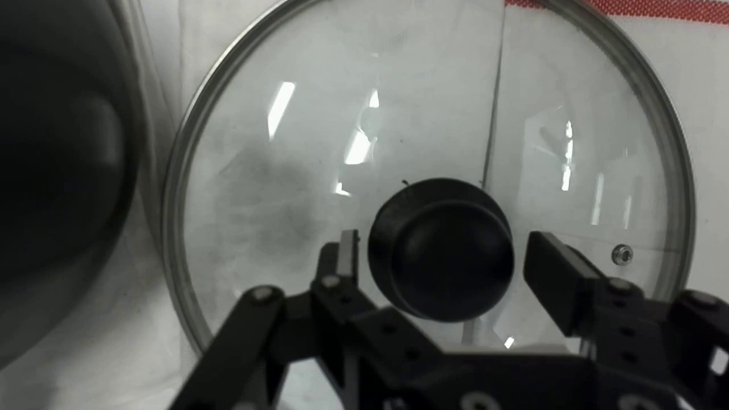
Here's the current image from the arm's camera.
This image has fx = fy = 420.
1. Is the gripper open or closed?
The gripper is open.
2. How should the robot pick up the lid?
It should grip the black handle in the center firmly and lift straight up, taking care not to knock the glass.
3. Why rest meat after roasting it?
Resting lets the juices settle back into the meat, so less runs out when it is cut.
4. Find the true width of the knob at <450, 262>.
Around 2.2 inches.
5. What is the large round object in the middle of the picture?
It is a clear glass lid with a metal rim.
